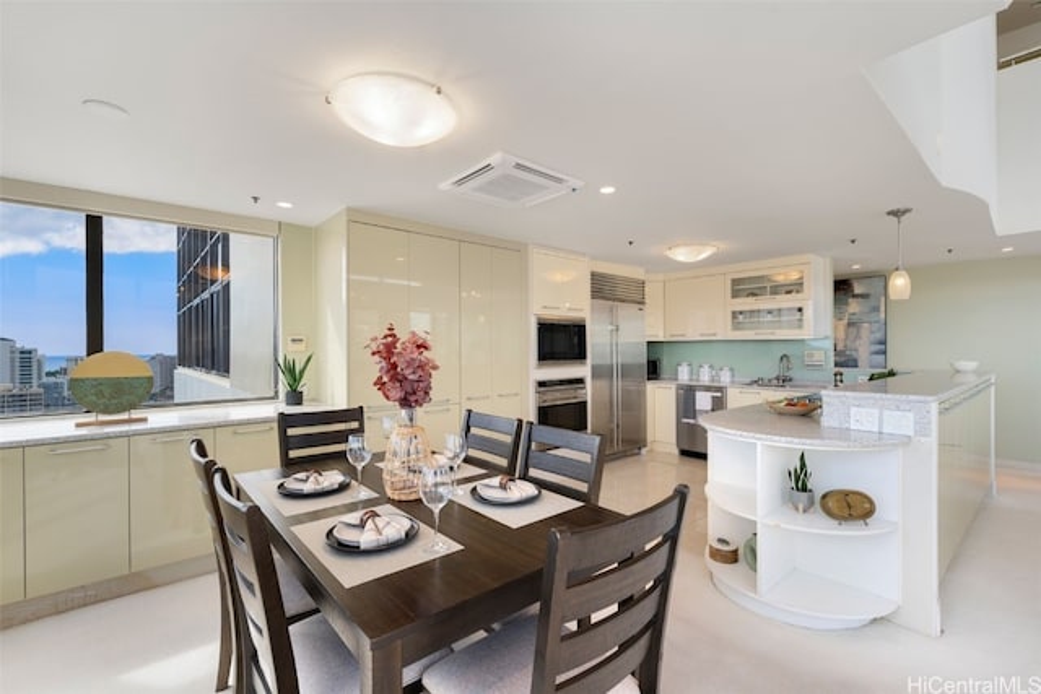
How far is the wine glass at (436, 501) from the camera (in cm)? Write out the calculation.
Opposite edges: (436, 463), (436, 551)
Actual span ≈ 25.0 cm
Apparent span = 551 - 463 = 88 px
Focal length ≈ 450 px
Distance from the camera = focal length · actual span / apparent span = 450 · 25.0 / 88 = 127.8 cm
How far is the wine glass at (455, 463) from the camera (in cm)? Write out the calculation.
Opposite edges: (458, 434), (453, 488)
Actual span ≈ 21.1 cm
Apparent span = √((458 - 453)² + (488 - 434)²) = 54 px
Distance from the camera = focal length · actual span / apparent span = 450 · 21.1 / 54 = 175.8 cm
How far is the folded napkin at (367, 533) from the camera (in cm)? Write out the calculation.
Opposite edges: (327, 532), (418, 528)
Actual span ≈ 25.9 cm
Apparent span = √((418 - 327)² + (532 - 528)²) = 91 px
Distance from the camera = focal length · actual span / apparent span = 450 · 25.9 / 91 = 128.1 cm
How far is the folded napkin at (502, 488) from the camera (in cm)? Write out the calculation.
Opposite edges: (473, 490), (540, 490)
Actual span ≈ 24.4 cm
Apparent span = 540 - 473 = 67 px
Distance from the camera = focal length · actual span / apparent span = 450 · 24.4 / 67 = 163.9 cm
